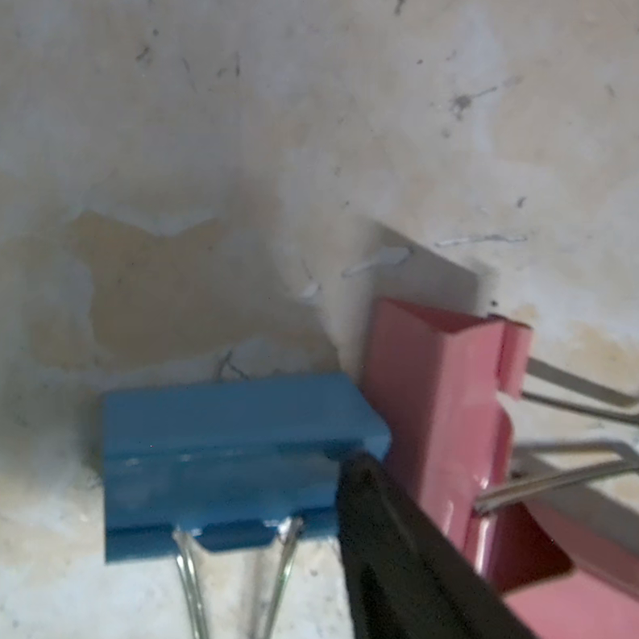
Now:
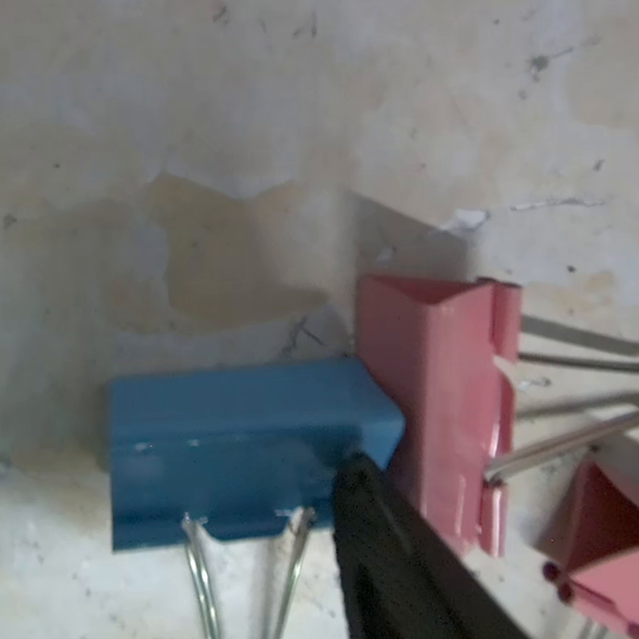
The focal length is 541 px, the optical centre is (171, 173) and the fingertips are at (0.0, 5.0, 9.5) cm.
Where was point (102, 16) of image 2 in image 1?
[24, 55]
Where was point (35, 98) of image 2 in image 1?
out of view
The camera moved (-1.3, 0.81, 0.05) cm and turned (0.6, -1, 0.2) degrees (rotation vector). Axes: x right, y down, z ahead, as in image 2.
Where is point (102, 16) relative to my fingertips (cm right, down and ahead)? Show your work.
Match in image 1: (24, 55)
Lens distortion: small
Corrected for the turn = (24, 55) rotated by (-0.6, 1, -0.2) degrees = (34, 62)
Shift in x = 34 - 102 = -68 px
Pixels from centre = 34 - 171 = -137 px
Depth = (focal length * move right - pixels from centre * move ahead) / shift = (541 * (-1.3) - (-137) * 0.05) / (-68) = (-703.3 - (-6.85)) / (-68) = -696.45 / (-68) = 10.2 cm
Right of the camera ≈ -1.3 cm
Down from the camera ≈ -2.8 cm
Offset = (right, down, depth) - fingertips = (-1.3, -2.8, 10.2) - (0.0, 5.0, 9.5) = (-1.3, -7.8, 0.7) cm
Between the fingers? no
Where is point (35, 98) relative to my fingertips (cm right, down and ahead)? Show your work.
Match in image 1: out of view, so can't triangulate
Estimated depth ≈ 10.2 cm
Right of the camera = (x - centre x) * depth / focal length = (35 - 171) * 10.2 / 541 = -2.6 cm
Down from the camera = (y - centre y) * depth / focal length = (98 - 173) * 10.2 / 541 = -1.4 cm
Offset = (right, down, depth) - fingertips = (-2.6, -1.4, 10.2) - (0.0, 5.0, 9.5) = (-2.6, -6.4, 0.7) cm
Between the fingers? no
